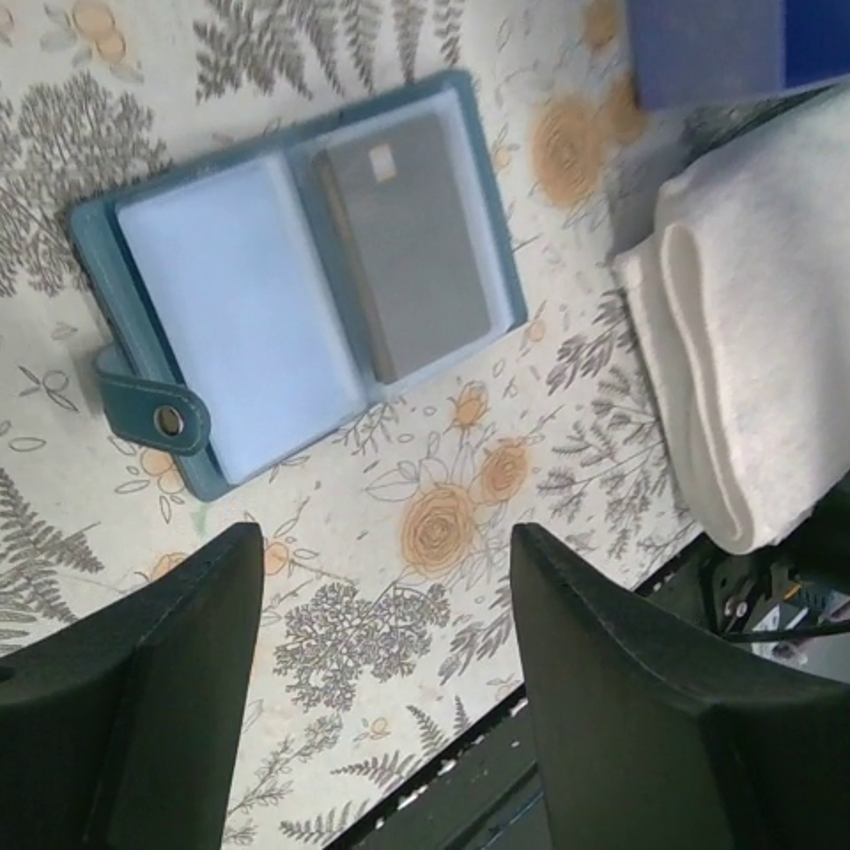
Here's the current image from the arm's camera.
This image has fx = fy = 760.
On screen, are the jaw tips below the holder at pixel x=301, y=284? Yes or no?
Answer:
Yes.
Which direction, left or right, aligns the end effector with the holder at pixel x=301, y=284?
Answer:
To reach the holder at pixel x=301, y=284, the hand has to go left.
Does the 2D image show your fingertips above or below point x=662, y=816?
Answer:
In the 2D image, the fingertips are above point x=662, y=816.
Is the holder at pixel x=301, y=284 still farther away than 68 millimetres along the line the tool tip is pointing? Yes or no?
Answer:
yes
